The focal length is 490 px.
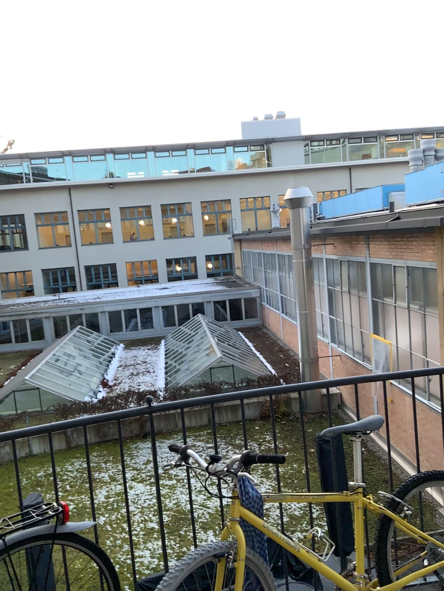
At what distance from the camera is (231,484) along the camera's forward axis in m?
1.83

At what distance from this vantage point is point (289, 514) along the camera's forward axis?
2.10m

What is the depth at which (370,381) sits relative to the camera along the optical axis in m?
2.14

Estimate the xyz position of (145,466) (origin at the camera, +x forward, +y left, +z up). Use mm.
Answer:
(1963, 300, -707)

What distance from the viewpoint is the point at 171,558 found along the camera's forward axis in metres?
1.92

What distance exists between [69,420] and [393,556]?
4.49 ft

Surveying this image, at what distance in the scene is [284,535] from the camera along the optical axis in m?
2.02

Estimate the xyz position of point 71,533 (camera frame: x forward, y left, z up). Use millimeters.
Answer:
(1837, 556, -911)

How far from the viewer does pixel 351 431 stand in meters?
2.02

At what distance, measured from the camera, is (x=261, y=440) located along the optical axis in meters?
2.26

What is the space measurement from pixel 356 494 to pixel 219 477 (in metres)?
0.58

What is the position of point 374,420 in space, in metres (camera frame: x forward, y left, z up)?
(2.06, -0.64, -0.55)

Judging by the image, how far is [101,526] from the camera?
1.92 metres

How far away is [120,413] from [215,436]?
478mm

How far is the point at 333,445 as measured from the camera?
6.58ft
